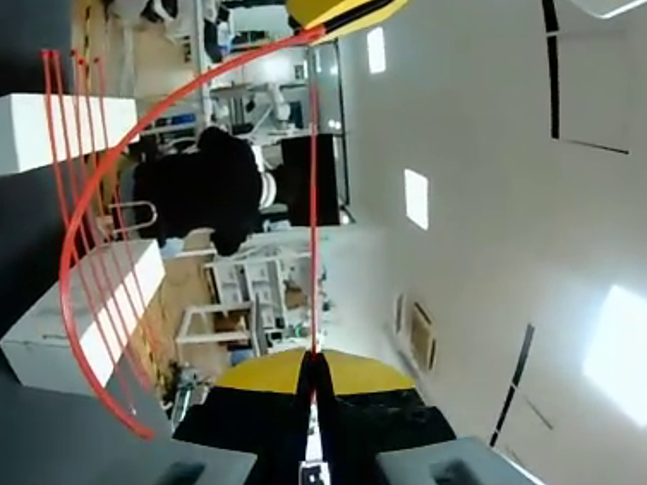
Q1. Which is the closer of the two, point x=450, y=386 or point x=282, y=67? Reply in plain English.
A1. Between point x=450, y=386 and point x=282, y=67, the one closer to the camera is point x=450, y=386.

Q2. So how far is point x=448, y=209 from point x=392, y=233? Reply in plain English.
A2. The 3D distance between point x=448, y=209 and point x=392, y=233 comes to 1.76 meters.

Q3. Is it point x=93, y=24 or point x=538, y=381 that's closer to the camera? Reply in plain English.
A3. Of point x=93, y=24 and point x=538, y=381, the shallower in depth is point x=93, y=24.

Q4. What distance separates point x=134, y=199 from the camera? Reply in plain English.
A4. The estimated depth of point x=134, y=199 from the camera is 1.40 meters.

